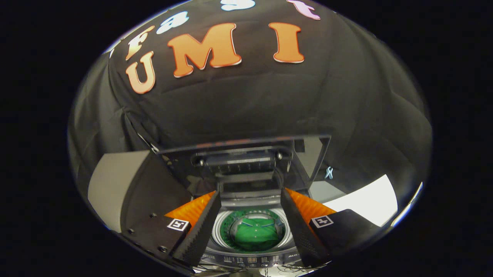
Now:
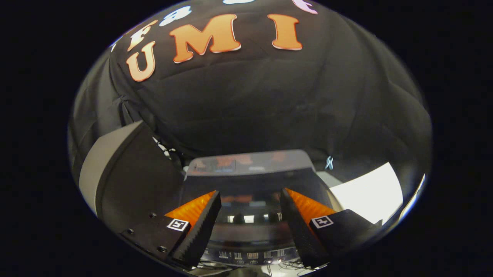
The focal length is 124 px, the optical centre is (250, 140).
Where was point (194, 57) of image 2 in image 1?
[194, 72]
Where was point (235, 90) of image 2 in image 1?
[237, 106]
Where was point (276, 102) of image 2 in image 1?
[277, 118]
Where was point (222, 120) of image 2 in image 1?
[224, 135]
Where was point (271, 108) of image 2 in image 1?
[272, 123]
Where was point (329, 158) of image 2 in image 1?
[329, 168]
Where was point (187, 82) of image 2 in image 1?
[188, 97]
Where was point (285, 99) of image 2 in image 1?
[286, 114]
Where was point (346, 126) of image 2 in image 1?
[346, 137]
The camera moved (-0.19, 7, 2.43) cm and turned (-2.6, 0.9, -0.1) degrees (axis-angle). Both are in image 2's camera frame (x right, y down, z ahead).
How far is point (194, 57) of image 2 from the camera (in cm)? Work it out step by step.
Match in image 1: (194, 72)
Lens distortion: too large to triangulate
Depth ≈ 47.7 cm
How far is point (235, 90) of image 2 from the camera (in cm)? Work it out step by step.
Match in image 1: (237, 106)
Lens distortion: too large to triangulate
Depth ≈ 64.9 cm
